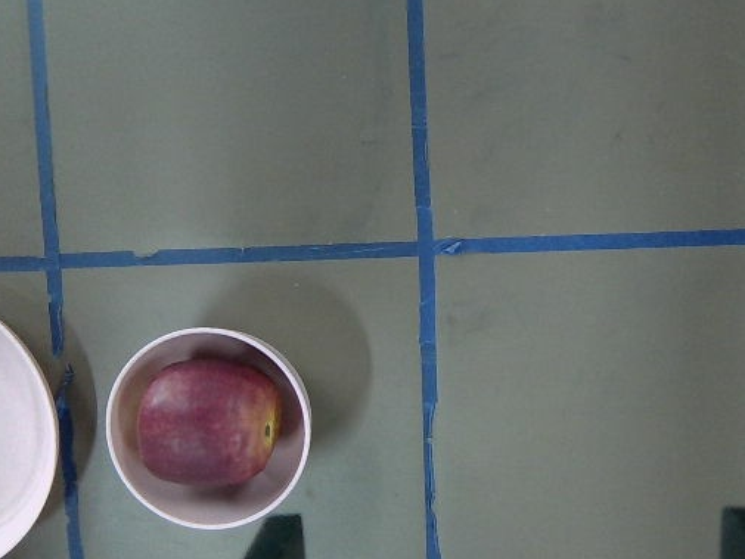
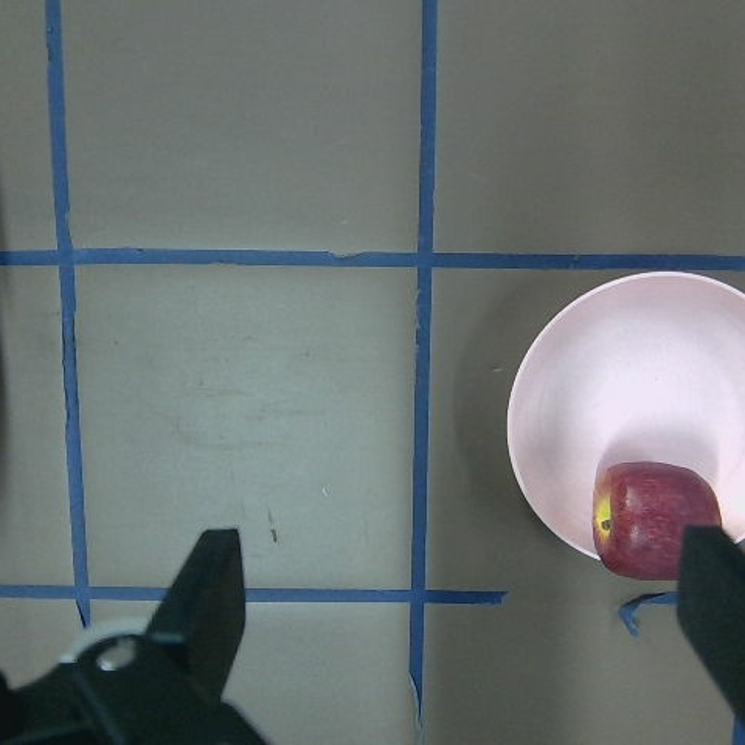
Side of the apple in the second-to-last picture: left.
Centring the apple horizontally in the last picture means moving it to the left.
